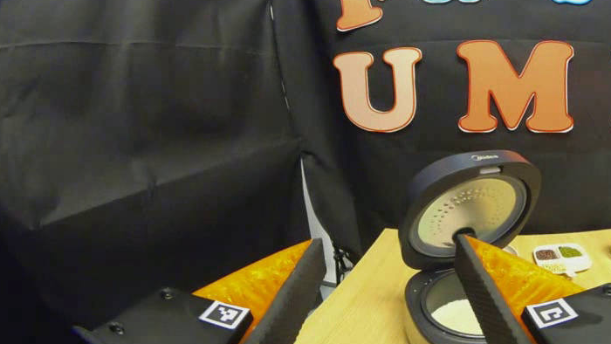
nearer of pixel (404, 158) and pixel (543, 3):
pixel (543, 3)
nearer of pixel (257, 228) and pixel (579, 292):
pixel (579, 292)
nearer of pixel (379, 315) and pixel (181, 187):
pixel (379, 315)
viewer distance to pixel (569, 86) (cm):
47.6
